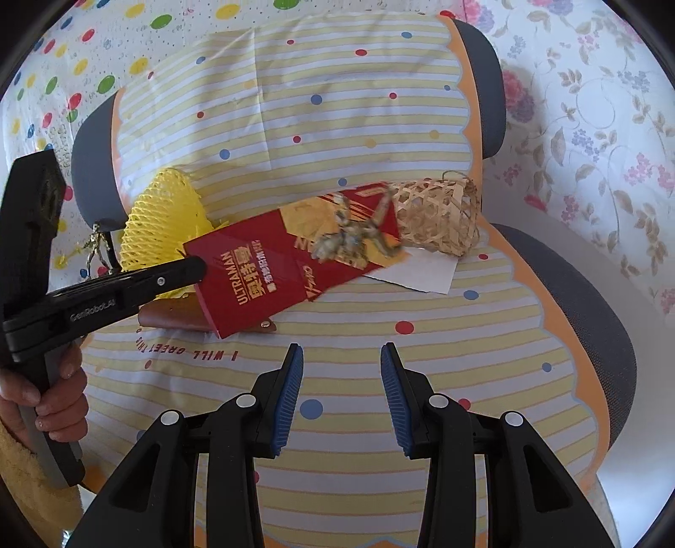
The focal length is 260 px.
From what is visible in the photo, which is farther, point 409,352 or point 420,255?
point 420,255

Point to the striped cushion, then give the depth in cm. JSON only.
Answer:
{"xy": [338, 127], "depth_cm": 28.9}

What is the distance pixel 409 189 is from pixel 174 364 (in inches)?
11.30

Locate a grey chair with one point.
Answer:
[603,316]

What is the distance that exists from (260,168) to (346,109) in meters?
0.136

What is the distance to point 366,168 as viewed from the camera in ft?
1.056

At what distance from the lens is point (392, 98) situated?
270 mm

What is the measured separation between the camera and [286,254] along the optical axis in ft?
0.714

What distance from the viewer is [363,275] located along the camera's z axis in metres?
0.264

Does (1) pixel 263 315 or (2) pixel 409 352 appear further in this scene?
(1) pixel 263 315

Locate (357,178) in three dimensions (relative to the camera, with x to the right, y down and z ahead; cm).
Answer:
(2.3, -14.6, 32.9)

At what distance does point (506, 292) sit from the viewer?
217 mm

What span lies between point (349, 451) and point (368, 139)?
0.339 meters

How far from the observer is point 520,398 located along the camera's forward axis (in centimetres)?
13.7

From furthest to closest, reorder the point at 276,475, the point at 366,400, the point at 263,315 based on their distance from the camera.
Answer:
the point at 263,315
the point at 366,400
the point at 276,475

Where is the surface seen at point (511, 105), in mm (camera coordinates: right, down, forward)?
(409, -437, 404)

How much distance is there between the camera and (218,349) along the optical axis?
194mm

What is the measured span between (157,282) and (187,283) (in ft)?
0.088

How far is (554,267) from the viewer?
0.740ft

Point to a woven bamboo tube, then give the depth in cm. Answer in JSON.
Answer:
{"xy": [439, 215], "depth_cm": 23.5}
